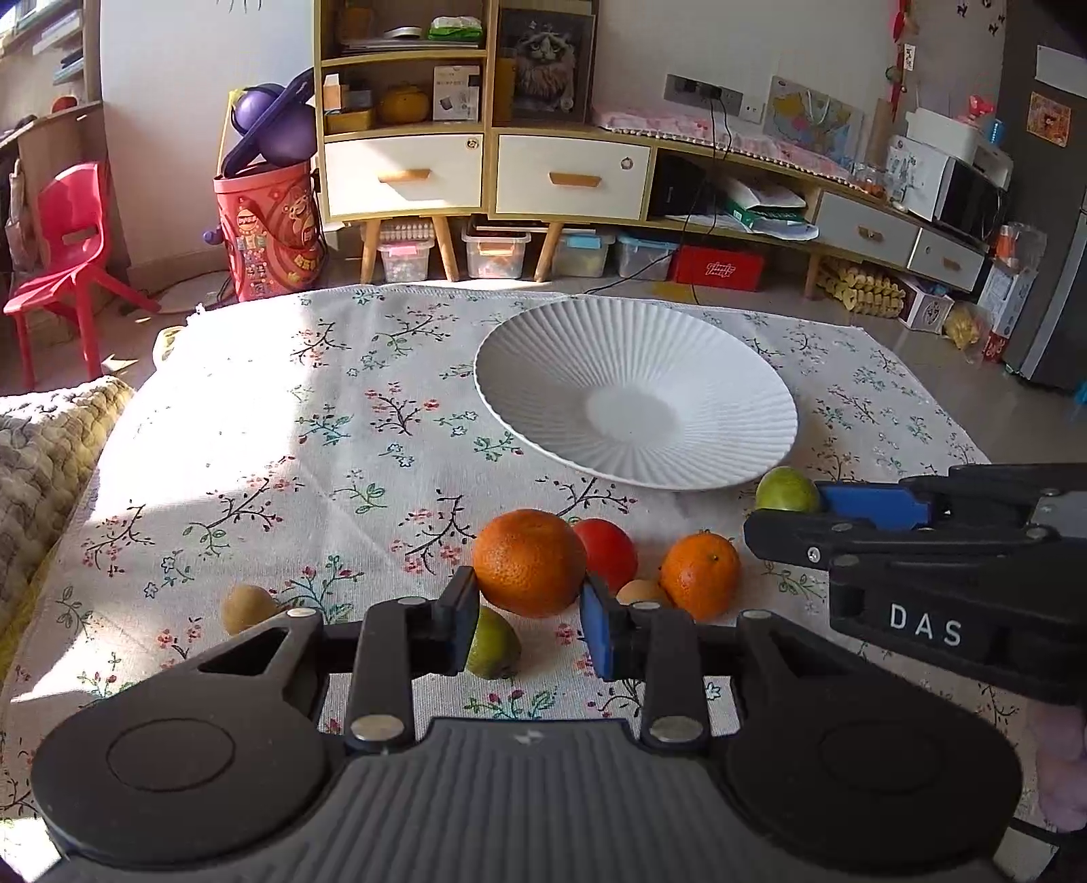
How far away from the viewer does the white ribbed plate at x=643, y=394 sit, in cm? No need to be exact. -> about 36 centimeters
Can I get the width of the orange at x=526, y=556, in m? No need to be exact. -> about 0.03 meters
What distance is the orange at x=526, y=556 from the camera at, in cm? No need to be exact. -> about 14 centimeters
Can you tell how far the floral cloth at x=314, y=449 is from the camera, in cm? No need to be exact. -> about 30 centimeters
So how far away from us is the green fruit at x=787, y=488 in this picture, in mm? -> about 173 millimeters
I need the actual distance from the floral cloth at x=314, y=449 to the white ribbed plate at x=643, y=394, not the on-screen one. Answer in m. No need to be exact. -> about 0.23 meters
